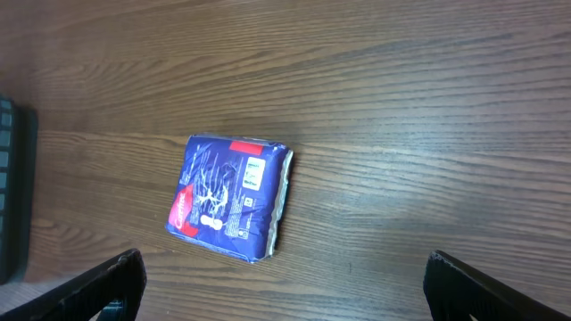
| remaining stroke from the fingertips to the purple pack at (225, 217) | 180 mm. |
| the purple pack at (225, 217) sideways correction | 62 mm to the left. |
